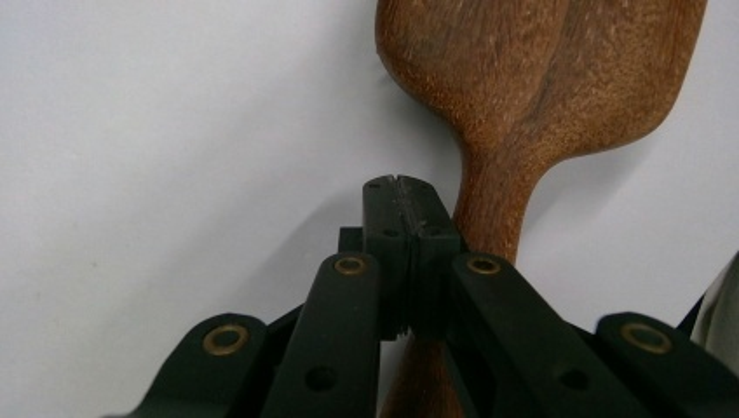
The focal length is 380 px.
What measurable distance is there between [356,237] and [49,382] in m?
0.101

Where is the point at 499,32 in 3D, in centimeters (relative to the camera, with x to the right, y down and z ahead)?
(3.2, -4.3, 9.2)

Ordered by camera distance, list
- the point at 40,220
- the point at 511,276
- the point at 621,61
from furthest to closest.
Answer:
the point at 40,220
the point at 621,61
the point at 511,276

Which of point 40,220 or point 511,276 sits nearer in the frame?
point 511,276

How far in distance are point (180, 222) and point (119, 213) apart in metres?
0.019

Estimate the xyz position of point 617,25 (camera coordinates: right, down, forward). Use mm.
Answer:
(60, -45, 91)

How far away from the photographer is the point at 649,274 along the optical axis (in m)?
0.124

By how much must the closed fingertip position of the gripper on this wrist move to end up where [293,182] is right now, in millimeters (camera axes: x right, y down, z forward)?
(-34, -11, 10)

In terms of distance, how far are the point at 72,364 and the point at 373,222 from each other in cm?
10.1

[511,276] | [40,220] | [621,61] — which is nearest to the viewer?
[511,276]

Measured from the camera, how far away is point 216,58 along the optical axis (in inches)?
4.96

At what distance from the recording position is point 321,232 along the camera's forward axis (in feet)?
0.393

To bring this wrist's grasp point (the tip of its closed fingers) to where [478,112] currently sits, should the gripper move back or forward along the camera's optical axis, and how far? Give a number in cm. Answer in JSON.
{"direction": "back", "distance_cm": 1.8}

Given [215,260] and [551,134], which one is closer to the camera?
[551,134]

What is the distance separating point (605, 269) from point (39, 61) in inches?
7.76

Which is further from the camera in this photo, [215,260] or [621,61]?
[215,260]

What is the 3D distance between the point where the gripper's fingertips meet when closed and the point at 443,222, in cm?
2.9

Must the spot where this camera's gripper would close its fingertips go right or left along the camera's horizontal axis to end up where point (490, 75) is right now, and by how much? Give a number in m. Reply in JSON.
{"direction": "right", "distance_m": 0.020}

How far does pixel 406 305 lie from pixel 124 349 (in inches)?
3.50

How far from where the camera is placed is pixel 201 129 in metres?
0.122

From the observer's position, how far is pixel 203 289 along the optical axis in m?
0.115

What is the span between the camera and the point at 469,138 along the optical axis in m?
0.095

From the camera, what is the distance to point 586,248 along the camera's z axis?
12.4 centimetres

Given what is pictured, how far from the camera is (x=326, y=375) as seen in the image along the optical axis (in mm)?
50

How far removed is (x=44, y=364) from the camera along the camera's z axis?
0.359 ft

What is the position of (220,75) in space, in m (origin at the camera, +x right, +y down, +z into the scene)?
(-0.050, -0.045, 0.125)

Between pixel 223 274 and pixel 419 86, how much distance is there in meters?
0.080
